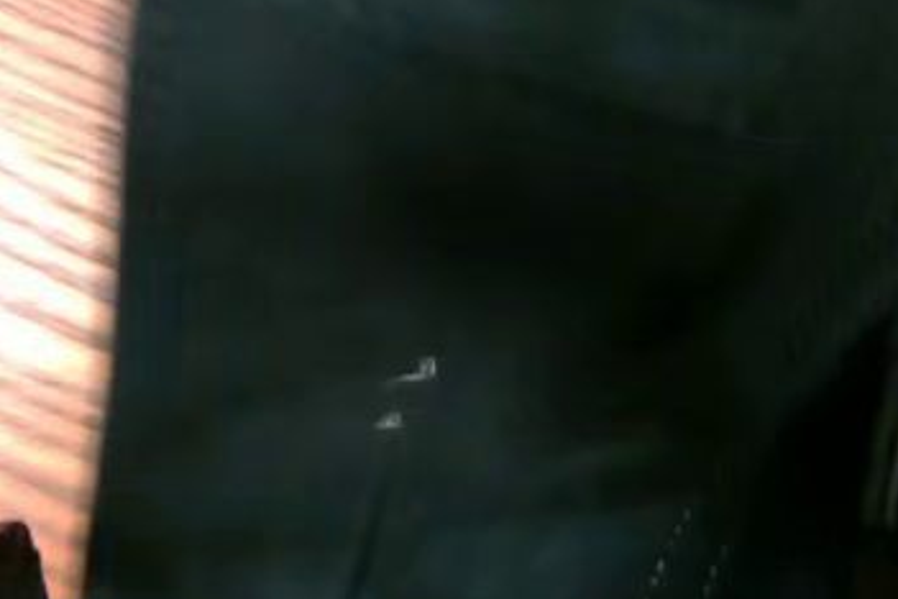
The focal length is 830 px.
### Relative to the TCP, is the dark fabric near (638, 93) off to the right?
Yep

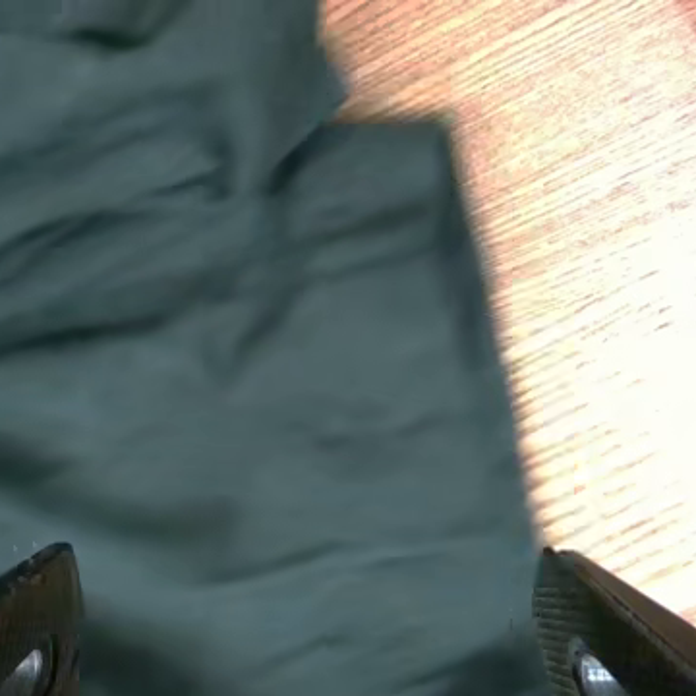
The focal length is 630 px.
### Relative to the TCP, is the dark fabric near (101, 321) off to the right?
Nope

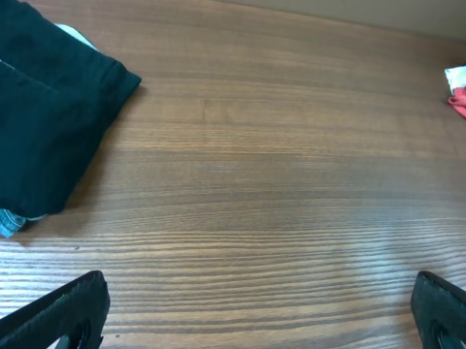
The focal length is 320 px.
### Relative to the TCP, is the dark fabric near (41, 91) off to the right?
Nope

